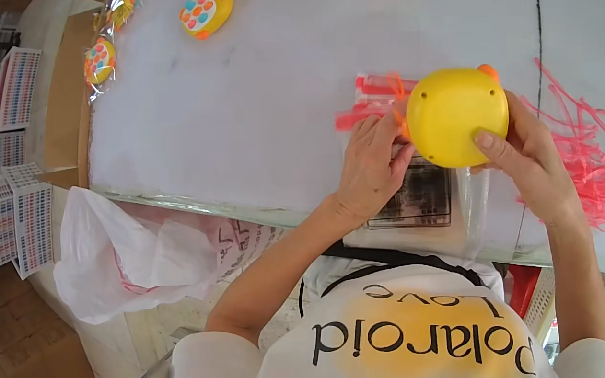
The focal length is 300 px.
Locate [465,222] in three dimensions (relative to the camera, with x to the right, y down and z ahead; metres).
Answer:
(0.182, 0.034, 0.297)

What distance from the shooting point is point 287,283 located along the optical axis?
0.319 m

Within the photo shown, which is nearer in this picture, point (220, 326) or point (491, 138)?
point (491, 138)

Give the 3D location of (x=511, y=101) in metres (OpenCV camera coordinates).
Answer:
(0.164, -0.079, 0.190)

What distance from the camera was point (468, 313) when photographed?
0.588 feet

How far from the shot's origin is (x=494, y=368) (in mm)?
139

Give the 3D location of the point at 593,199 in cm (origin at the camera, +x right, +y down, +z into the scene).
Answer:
(37.1, -0.4, 24.5)

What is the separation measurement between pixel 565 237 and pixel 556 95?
209 millimetres

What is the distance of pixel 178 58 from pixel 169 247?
1.024 ft

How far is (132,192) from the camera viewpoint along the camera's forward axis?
49.4cm

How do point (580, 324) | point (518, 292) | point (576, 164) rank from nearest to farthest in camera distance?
point (580, 324)
point (576, 164)
point (518, 292)

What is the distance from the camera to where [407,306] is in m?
0.197

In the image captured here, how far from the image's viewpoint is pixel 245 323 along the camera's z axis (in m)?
0.308

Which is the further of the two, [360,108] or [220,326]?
[360,108]

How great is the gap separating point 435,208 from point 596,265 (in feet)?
0.648

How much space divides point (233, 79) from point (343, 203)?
244 millimetres

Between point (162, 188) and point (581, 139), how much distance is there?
63.3 centimetres

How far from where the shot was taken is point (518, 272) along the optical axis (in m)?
0.563

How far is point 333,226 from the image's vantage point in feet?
1.025

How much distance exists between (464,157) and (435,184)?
0.107m

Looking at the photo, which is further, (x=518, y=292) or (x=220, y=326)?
(x=518, y=292)

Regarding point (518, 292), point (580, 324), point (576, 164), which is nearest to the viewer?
point (580, 324)

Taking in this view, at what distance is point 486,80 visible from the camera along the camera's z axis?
0.188 m
